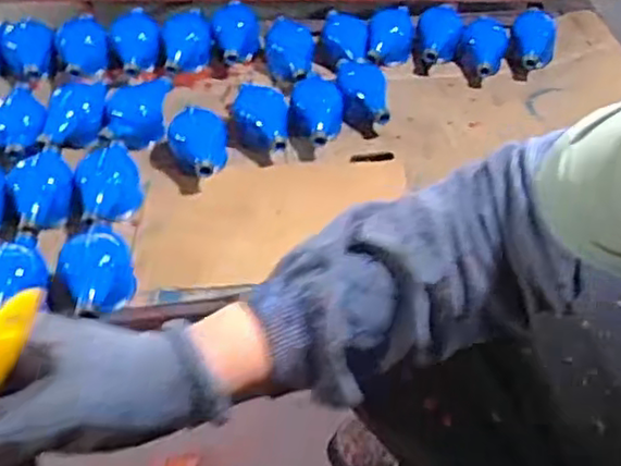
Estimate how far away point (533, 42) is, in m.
1.425
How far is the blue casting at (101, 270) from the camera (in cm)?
94.5
